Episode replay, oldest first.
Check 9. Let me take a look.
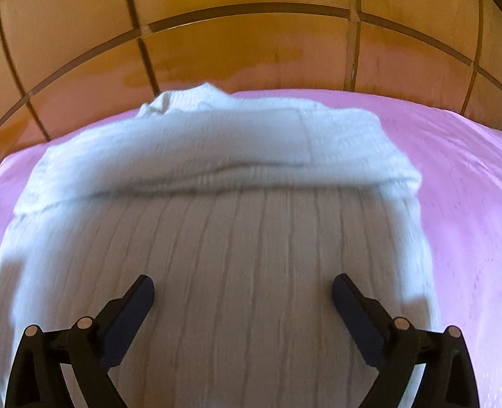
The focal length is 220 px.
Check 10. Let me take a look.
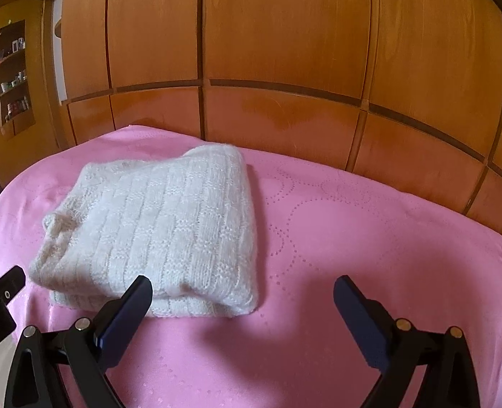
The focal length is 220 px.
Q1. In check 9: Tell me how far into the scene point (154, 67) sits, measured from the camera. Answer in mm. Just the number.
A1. 334

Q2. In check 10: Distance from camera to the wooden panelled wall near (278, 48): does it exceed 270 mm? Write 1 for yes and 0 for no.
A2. 1

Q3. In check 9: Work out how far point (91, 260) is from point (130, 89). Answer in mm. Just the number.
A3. 384

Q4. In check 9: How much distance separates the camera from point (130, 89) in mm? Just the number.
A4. 362

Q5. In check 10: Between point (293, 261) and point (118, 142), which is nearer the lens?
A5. point (293, 261)

